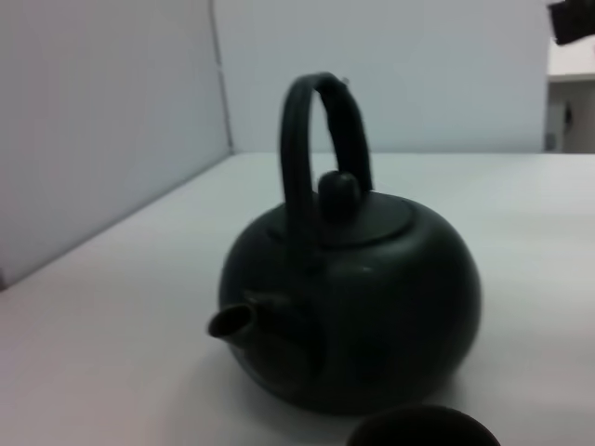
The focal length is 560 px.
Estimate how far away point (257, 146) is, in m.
0.766
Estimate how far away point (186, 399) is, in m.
0.298
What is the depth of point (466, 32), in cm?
62.7
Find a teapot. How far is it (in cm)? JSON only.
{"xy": [350, 292], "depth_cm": 23.5}
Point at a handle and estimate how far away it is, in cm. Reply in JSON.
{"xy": [344, 118], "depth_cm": 29.0}
